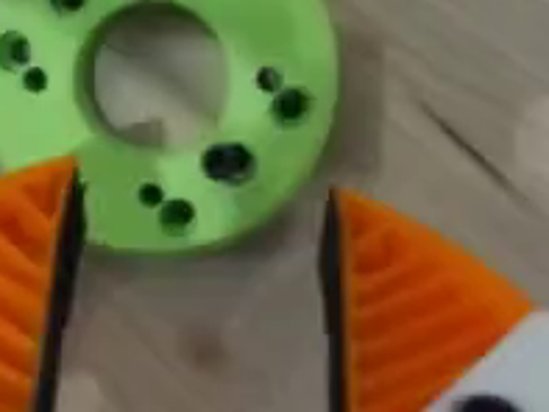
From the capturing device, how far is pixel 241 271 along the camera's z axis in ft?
0.89

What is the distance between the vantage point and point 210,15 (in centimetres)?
24.3

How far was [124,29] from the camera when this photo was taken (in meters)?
0.26

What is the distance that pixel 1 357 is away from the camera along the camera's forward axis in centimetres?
14.9

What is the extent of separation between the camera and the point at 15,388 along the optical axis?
143mm

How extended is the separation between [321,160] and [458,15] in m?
0.05

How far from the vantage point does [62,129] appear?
0.804 ft

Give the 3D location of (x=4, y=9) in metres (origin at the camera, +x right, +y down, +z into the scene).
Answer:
(-0.067, -0.048, 0.243)

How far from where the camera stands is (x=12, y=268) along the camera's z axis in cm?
16.5

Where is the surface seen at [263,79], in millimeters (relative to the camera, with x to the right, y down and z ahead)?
(-3, -31, 250)

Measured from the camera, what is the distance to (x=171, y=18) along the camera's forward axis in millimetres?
259

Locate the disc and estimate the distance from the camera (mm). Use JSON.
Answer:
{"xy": [157, 76], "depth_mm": 260}
